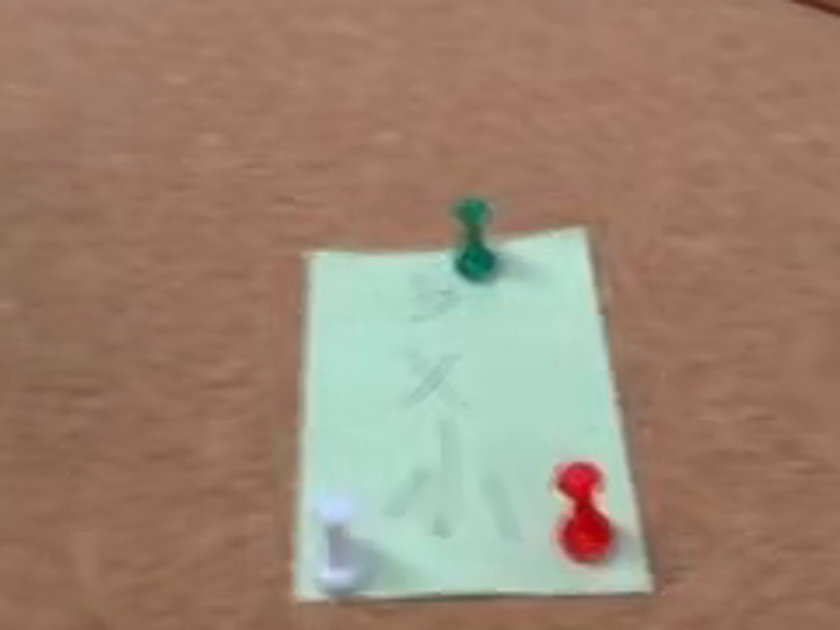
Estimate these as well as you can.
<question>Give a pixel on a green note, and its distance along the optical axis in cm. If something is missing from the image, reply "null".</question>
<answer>(456, 418), 21.9 cm</answer>
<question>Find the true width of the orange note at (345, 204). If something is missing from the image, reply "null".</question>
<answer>null</answer>
